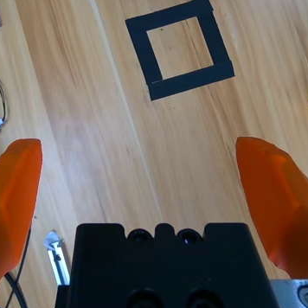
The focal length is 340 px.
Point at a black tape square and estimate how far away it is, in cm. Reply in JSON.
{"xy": [169, 12], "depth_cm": 40.2}
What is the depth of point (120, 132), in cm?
39.0
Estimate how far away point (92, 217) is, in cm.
38.2
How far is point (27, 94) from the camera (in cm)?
39.4
